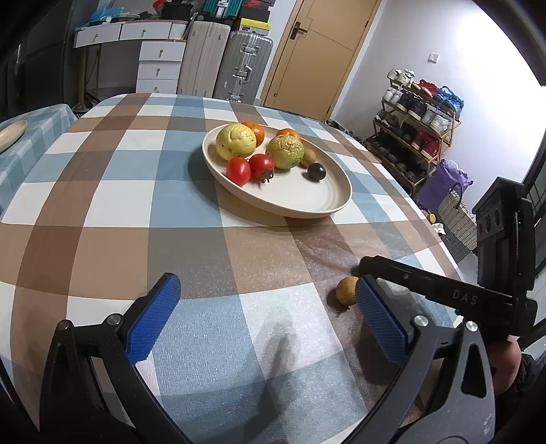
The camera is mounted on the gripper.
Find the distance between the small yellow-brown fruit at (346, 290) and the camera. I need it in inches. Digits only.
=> 5.9
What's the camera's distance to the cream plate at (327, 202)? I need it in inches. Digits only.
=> 10.1
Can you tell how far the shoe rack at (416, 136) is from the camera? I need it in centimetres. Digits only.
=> 124.5
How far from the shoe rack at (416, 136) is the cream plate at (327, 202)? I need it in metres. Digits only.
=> 1.576
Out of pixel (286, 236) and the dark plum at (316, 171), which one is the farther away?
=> dark plum at (316, 171)
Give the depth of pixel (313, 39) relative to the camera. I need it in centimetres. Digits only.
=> 163.4
